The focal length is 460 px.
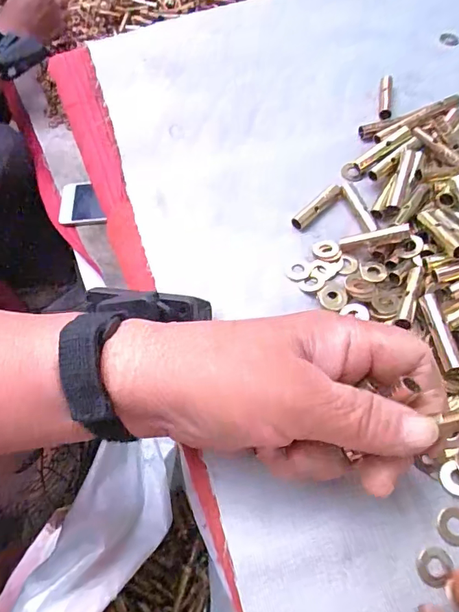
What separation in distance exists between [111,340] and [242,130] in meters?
0.24

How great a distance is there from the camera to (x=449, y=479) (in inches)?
9.09

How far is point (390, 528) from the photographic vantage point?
0.22 m

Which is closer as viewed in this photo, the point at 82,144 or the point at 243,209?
the point at 243,209

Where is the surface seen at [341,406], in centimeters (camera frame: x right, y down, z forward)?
(4.3, 3.9, 17.6)

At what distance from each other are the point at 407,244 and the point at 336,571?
7.47 inches

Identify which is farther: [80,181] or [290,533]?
[80,181]

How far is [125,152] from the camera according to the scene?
0.35 meters

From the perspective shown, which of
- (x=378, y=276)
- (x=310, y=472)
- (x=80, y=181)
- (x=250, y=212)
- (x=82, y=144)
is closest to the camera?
(x=310, y=472)

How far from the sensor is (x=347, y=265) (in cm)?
29.7

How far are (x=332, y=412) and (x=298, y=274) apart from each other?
0.436 ft

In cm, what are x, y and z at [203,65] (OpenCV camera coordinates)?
(-2.3, -20.8, 39.7)

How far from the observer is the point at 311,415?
0.567 feet

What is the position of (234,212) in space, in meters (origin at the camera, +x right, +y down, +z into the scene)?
(0.004, -0.067, 0.332)

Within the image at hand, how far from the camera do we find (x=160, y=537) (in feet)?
1.32

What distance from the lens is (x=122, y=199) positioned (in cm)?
33.7

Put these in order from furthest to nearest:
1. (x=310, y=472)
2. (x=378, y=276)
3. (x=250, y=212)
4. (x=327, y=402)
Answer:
(x=250, y=212) → (x=378, y=276) → (x=310, y=472) → (x=327, y=402)

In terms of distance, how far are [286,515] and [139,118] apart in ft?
1.01

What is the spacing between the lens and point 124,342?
0.20 metres

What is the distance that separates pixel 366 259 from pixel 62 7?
2.449ft

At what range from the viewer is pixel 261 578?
21.2cm

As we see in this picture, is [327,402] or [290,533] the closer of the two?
[327,402]

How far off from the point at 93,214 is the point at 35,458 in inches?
14.11
